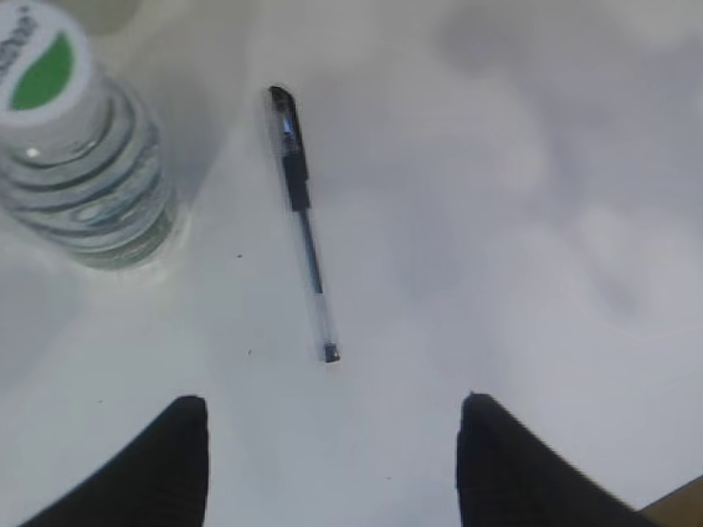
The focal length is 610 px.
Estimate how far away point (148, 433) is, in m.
0.101
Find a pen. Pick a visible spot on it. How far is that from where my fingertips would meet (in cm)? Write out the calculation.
Where the fingertips would meet: pixel (334, 438), depth ≈ 12.0 cm
Pen: pixel (293, 158), depth ≈ 33.5 cm
Ahead = object depth - fingertip depth = 33.5 - 12.0 = 21.5 cm
Right of the fingertips ≈ -1.8 cm
Down from the fingertips ≈ -9.7 cm
Straight-line distance = √(ahead² + right² + down²) = √(21.5² + (-1.8)² + (-9.7)²) = 23.7 cm
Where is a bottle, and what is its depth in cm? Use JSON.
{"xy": [72, 160], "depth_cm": 17.3}
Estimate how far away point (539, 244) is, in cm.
36.5
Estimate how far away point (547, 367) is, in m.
0.358
